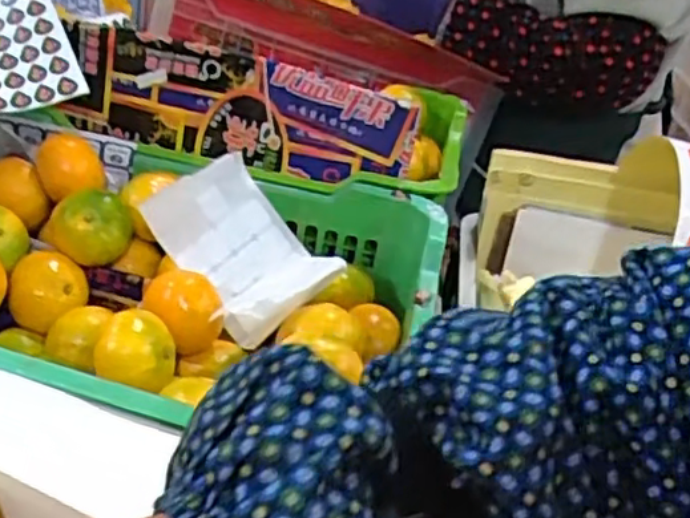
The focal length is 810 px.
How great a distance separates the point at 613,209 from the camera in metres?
0.83

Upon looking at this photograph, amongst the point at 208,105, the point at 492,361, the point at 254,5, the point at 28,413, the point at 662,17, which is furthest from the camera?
the point at 254,5

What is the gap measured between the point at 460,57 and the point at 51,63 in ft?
1.87

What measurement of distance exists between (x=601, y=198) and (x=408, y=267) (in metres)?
0.23

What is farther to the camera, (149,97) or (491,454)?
(149,97)

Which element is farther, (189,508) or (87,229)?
(87,229)

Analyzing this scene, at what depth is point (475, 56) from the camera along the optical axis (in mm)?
1071

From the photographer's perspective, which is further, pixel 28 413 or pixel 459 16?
pixel 459 16

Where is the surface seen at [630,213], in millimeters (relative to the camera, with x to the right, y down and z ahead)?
(281, -46, 830)

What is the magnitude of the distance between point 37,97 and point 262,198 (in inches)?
8.43

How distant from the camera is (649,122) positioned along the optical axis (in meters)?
1.19

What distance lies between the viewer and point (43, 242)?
699 mm

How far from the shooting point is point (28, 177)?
706mm

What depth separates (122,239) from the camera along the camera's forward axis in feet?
2.21

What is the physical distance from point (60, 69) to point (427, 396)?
541mm

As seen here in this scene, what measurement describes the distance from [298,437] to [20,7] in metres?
0.66

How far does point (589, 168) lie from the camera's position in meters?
0.84

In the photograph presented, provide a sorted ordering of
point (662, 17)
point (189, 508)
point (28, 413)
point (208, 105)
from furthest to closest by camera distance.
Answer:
point (662, 17), point (208, 105), point (28, 413), point (189, 508)

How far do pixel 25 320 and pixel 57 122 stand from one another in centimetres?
23.0

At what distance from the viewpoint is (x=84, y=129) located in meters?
0.78

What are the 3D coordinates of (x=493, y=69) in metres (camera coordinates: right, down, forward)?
(0.195, -0.250, 1.078)

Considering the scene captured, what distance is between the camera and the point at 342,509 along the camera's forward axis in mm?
236

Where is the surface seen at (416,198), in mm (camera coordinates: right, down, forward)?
(62, -54, 718)
